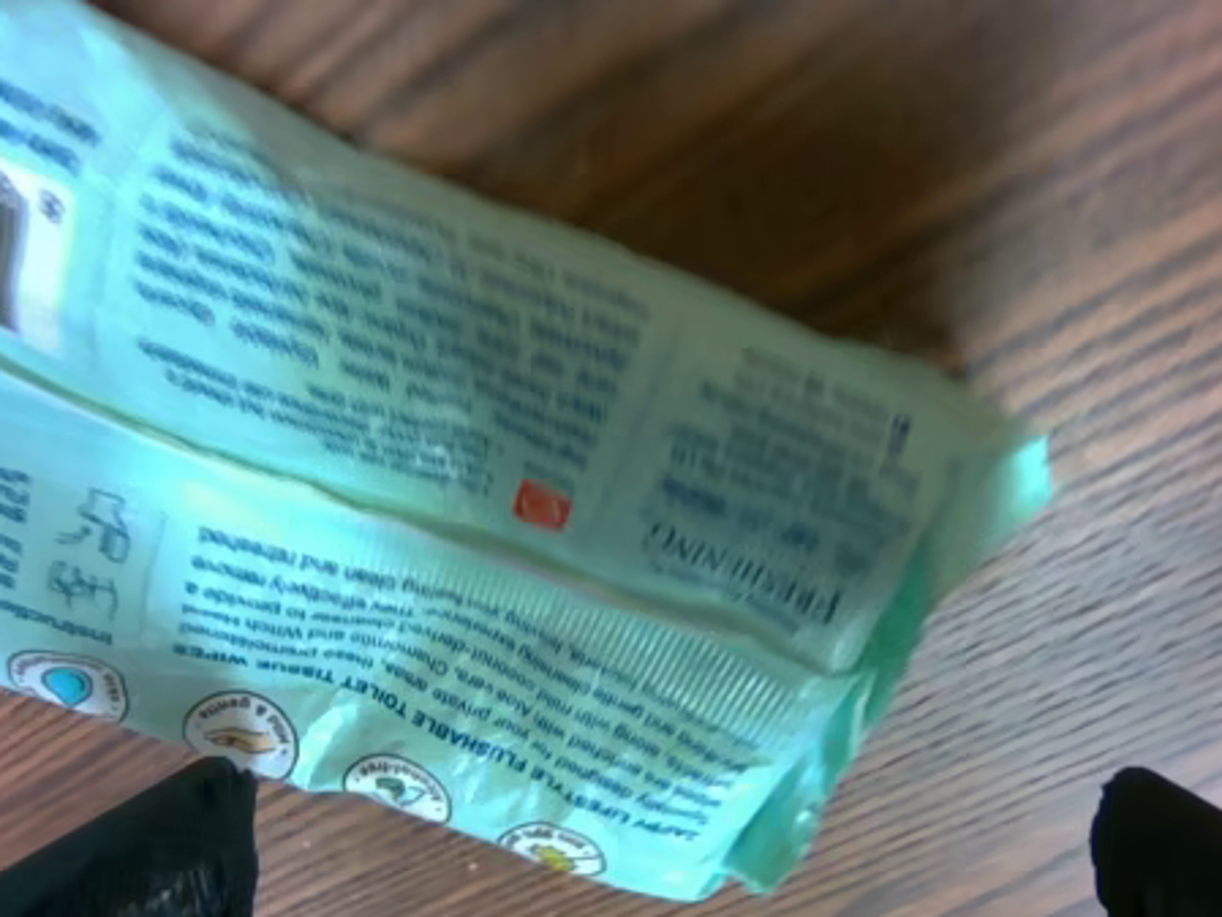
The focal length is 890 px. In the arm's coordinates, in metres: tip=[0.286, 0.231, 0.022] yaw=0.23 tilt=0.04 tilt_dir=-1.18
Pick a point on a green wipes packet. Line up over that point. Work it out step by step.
Green wipes packet: pixel (461, 515)
Going straight down, the gripper lands at: (694, 766)
Gap right in the picture: about -0.024 m
Gap up in the picture: about 0.031 m
Picture right, in the arm's axes = (cos(yaw), sin(yaw)) = (cos(0.23), sin(0.23)) = (0.974, 0.228)
Picture up, in the arm's axes = (-sin(yaw), cos(yaw)) = (-0.228, 0.974)
Move = gap right * picture right + gap up * picture up = -0.024 * (0.974, 0.228) + 0.031 * (-0.228, 0.974) = (-0.030, 0.025) m
Goal = tip + move = (0.286, 0.231) + (-0.030, 0.025) = (0.256, 0.256) m
Distance to move = sqrt((-0.030)^2 + 0.025^2) = 0.039 m
Lined up before the move (within 0.02 m)? 0.039 >= 0.02, so no
